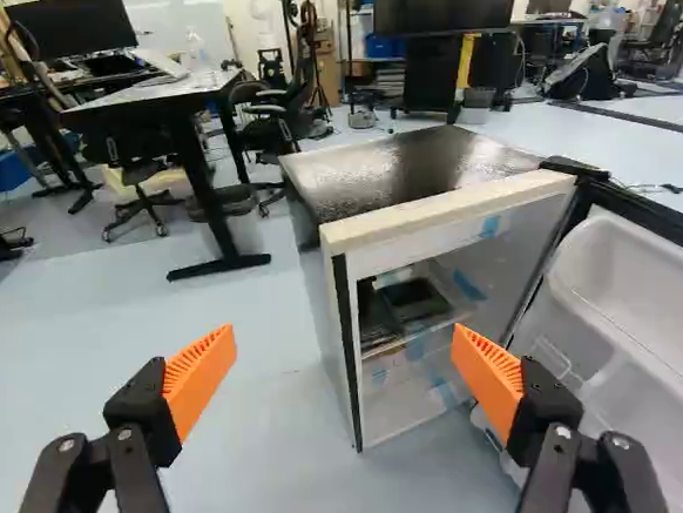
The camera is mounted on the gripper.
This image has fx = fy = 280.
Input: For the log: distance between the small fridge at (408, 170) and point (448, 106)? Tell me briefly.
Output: Straight line: 392.4 centimetres.
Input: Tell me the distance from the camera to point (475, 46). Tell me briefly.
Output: Estimated at 362.4 centimetres.
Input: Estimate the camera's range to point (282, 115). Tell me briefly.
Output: Looks like 157.2 centimetres.
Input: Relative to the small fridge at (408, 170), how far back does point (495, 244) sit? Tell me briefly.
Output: by 13.8 centimetres
